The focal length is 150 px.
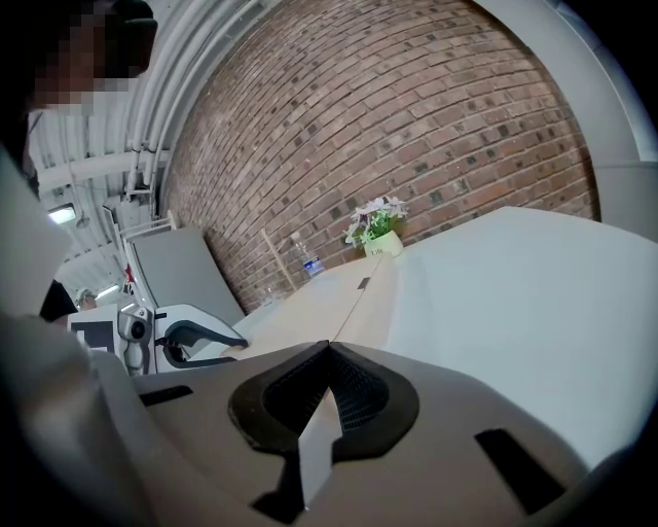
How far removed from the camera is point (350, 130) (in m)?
0.464

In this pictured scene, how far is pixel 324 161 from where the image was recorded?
0.545m

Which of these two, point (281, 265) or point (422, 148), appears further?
point (281, 265)

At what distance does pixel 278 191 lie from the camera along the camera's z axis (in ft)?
2.221

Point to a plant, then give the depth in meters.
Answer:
(378, 232), 0.465 meters

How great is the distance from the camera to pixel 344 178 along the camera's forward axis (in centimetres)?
54.2

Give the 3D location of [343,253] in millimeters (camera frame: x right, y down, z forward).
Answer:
(65, -49, 653)

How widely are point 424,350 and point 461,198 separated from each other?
1.737ft

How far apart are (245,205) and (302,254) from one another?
21.28 inches

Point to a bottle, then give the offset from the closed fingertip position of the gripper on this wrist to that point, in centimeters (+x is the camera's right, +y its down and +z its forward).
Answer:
(306,266), offset (-7.1, -5.0, 44.7)

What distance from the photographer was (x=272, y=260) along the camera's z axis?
2.767ft

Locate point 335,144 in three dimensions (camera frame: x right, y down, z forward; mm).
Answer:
(27, -460, 505)

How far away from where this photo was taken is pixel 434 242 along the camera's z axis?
0.413 meters

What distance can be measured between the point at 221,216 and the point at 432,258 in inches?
46.68

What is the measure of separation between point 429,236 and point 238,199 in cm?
98.4

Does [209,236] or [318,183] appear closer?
[318,183]

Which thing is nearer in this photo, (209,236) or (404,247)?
(404,247)

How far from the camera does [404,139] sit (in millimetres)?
410

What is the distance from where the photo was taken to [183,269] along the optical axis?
807 mm
